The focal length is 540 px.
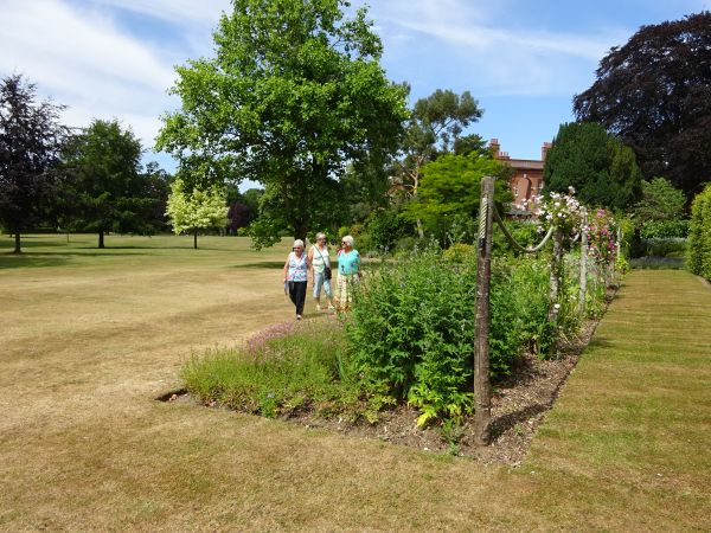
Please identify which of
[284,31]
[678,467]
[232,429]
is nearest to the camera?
[678,467]

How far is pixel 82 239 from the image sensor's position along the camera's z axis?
63.1 m

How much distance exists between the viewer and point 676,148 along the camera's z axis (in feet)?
117

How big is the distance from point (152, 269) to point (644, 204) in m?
28.7

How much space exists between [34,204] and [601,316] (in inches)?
1337

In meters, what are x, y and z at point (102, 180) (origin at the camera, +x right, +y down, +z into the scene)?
(-22.32, -7.58, 47.47)

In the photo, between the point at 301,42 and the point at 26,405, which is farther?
the point at 301,42

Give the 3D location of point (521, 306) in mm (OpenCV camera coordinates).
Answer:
(2221, 530, 7180)

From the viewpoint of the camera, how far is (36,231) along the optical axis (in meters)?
77.6

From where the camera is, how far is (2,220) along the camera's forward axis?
3259 cm

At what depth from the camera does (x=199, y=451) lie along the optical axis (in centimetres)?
452

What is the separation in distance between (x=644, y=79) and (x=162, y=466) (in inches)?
1688

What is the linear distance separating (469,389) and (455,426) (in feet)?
2.41

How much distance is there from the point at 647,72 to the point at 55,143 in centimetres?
4095

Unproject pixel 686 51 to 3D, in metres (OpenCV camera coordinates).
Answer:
(23.02, -14.95, 37.41)

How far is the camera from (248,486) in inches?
155

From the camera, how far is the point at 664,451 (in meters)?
4.51

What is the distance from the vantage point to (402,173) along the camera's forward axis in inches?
2191

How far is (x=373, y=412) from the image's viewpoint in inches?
199

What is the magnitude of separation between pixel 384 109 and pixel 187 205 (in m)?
28.9

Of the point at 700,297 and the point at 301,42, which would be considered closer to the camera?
the point at 700,297

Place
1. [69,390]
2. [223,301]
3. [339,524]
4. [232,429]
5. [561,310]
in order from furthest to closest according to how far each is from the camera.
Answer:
[223,301] > [561,310] > [69,390] > [232,429] > [339,524]

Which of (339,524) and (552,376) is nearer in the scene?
(339,524)
